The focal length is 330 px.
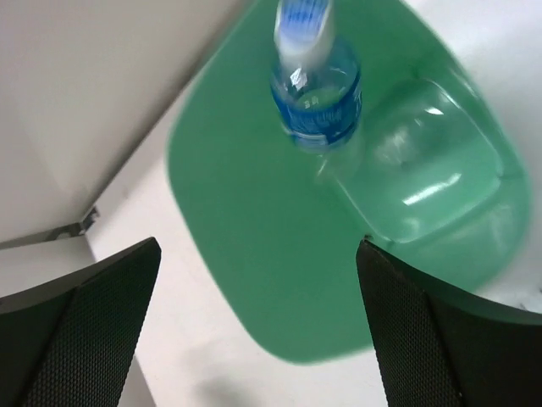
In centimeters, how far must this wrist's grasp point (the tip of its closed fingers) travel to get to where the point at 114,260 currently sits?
6.0

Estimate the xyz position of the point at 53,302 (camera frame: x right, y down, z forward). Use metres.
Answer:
(-0.053, 0.023, 0.080)

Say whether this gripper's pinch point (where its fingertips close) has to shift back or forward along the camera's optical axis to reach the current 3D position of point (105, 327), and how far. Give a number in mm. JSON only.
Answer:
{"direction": "back", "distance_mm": 47}

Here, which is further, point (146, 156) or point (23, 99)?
point (146, 156)

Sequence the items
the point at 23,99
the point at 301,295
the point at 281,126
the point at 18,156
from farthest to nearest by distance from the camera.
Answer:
the point at 18,156, the point at 23,99, the point at 281,126, the point at 301,295

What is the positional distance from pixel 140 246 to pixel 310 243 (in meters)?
0.237

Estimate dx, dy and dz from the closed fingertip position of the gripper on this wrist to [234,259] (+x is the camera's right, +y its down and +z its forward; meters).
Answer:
(-0.025, 0.025, 0.127)

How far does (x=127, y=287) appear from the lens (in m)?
0.117

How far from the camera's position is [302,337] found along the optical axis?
0.792 feet

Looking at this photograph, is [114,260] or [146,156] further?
[146,156]

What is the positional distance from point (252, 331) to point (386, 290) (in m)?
0.155

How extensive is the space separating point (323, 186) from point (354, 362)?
27.2cm

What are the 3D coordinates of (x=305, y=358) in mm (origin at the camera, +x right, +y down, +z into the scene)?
(23, 100, 220)

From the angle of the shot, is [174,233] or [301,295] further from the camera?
[174,233]

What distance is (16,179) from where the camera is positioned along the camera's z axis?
63.2 centimetres

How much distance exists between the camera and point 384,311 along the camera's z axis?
114 millimetres

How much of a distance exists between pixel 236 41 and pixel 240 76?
0.030 metres

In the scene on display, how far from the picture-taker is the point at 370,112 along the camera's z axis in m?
0.403

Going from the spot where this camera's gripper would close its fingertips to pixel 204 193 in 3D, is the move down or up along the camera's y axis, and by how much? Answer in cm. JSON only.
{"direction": "up", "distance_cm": 2.9}

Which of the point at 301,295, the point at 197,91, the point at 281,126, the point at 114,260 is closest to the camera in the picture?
the point at 114,260

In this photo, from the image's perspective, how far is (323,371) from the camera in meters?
0.531

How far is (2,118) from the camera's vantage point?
478mm

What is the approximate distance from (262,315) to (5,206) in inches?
28.51

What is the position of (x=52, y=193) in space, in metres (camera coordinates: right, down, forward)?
(-0.500, -0.034, 0.752)

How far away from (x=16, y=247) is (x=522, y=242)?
1080mm

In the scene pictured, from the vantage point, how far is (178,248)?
706mm

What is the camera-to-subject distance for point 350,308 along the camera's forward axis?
26.3 cm
